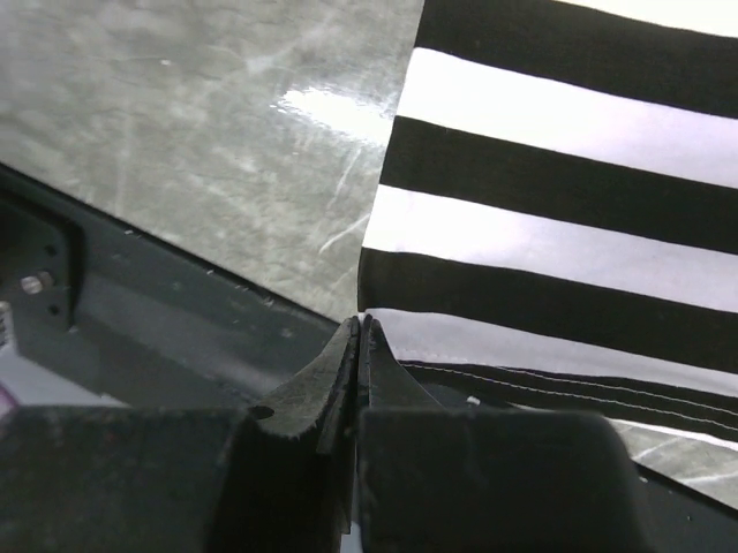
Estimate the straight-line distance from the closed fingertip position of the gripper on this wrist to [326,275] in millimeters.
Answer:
57

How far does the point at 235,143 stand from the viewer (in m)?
0.19

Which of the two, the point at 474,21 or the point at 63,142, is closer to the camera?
the point at 474,21

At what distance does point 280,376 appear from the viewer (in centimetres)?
22.9

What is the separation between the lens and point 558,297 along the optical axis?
0.560 feet

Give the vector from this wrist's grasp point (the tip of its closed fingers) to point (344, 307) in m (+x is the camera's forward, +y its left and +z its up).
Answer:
(0.055, 0.010, 0.004)

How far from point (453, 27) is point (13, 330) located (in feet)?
1.01

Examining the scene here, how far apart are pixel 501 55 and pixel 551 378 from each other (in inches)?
4.92

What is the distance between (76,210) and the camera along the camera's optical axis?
228mm

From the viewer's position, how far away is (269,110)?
176mm

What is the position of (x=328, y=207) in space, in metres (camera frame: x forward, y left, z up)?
(0.186, 0.021, 0.027)

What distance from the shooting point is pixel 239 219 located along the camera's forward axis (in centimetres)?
20.2

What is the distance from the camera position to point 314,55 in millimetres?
163

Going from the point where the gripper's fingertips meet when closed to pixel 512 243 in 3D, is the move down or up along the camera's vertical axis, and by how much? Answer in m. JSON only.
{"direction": "up", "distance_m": 0.030}

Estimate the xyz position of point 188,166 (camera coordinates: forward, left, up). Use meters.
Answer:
(0.198, 0.084, 0.048)

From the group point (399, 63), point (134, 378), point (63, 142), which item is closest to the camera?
point (399, 63)

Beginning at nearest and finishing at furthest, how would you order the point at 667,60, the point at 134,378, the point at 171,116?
the point at 667,60, the point at 171,116, the point at 134,378

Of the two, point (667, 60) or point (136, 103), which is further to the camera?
point (136, 103)

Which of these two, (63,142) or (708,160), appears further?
(63,142)

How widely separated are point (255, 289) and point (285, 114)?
8.3 centimetres

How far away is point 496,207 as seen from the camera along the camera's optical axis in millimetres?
164

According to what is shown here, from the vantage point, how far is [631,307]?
166mm

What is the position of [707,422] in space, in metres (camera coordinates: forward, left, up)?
(0.174, -0.128, -0.058)

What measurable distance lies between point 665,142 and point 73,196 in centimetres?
26.1

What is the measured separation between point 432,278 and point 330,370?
0.09 metres

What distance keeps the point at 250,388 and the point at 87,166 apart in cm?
13.6

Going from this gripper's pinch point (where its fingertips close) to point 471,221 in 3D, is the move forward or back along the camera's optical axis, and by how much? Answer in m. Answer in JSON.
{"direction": "forward", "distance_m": 0.019}
